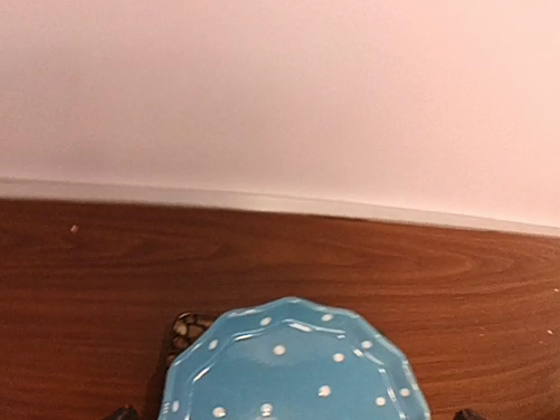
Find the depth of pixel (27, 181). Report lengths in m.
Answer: Roughly 0.342 m
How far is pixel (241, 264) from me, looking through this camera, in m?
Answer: Roughly 0.351 m
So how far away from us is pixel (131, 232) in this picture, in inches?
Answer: Roughly 13.3 in
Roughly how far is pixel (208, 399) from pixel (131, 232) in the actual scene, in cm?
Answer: Roughly 18.0 cm
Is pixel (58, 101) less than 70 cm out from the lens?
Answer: Yes
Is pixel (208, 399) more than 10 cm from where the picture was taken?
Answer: Yes
